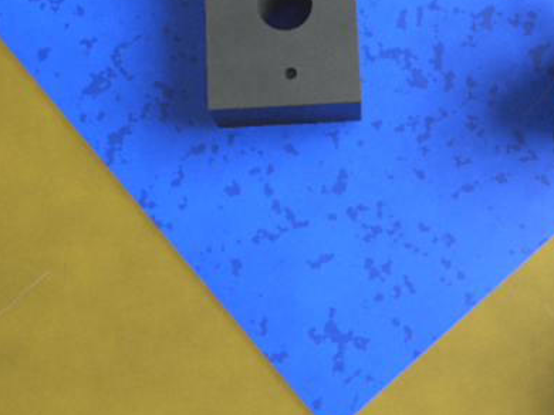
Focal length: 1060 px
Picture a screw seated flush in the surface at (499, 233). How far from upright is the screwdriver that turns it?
0°
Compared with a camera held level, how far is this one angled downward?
81°
